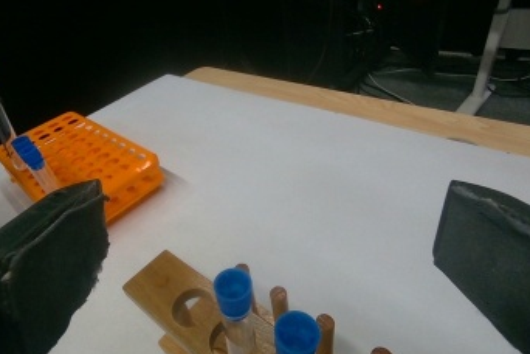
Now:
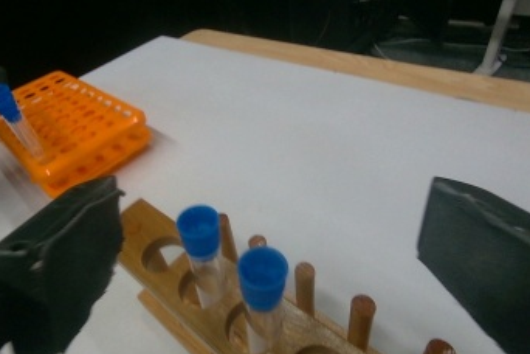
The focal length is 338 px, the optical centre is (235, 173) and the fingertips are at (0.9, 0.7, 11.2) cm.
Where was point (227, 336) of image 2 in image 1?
out of view
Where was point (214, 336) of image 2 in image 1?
out of view
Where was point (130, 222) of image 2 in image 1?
[158, 274]
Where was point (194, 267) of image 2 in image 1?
[226, 323]
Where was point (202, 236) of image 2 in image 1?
[236, 299]
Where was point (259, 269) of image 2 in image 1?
[294, 333]
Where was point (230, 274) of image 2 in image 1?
[257, 328]
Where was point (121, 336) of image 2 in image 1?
out of view
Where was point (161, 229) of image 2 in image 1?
[188, 281]
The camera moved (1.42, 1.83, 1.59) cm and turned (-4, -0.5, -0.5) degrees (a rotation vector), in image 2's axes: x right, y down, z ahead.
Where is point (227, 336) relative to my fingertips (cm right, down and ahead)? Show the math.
Match in image 1: out of view, so can't triangulate
Depth by eye: about 13.4 cm
Right of the camera = (x - centre x) * depth / focal length = (227 - 235) * 13.4 / 338 = -0.3 cm
Down from the camera = (y - centre y) * depth / focal length = (336 - 173) * 13.4 / 338 = 6.5 cm
From the fingertips = (right, down, depth) - fingertips = (-0.3, 6.5, 13.4) - (0.9, 0.7, 11.2) = (-1.2, 5.8, 2.2) cm
Would closing now pinch that exact spot? no
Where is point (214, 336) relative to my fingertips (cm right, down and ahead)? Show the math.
Match in image 1: out of view, so can't triangulate
Depth by eye: about 13.5 cm
Right of the camera = (x - centre x) * depth / focal length = (214 - 235) * 13.5 / 338 = -0.8 cm
Down from the camera = (y - centre y) * depth / focal length = (336 - 173) * 13.5 / 338 = 6.5 cm
From the fingertips = (right, down, depth) - fingertips = (-0.8, 6.5, 13.5) - (0.9, 0.7, 11.2) = (-1.7, 5.8, 2.3) cm
Would closing now pinch that exact spot? no
